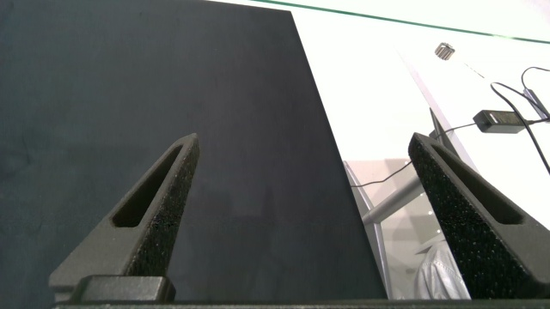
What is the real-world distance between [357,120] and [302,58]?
3.591 feet

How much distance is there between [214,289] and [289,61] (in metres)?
0.48

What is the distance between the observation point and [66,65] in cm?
48.5

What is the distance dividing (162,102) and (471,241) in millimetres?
494

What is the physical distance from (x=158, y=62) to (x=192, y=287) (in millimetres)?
413

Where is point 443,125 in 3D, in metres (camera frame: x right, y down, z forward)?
(0.401, -0.071, 0.678)

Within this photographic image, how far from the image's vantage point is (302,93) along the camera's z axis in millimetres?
575

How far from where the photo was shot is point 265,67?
1.950 feet

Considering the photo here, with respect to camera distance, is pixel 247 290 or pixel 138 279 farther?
pixel 247 290

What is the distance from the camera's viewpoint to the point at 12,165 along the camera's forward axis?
37.5 centimetres

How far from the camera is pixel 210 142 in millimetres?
463

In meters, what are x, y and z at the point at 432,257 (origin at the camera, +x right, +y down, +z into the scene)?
(0.457, 0.307, 0.823)

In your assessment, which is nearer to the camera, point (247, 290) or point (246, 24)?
point (247, 290)

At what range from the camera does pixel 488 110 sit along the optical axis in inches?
26.52

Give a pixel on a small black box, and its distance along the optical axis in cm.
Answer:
(496, 118), 66.1 cm

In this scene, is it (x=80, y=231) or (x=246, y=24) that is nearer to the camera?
(x=80, y=231)

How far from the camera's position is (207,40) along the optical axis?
1.974ft

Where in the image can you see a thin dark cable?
[524, 94]

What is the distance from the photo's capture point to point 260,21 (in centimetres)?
68.6
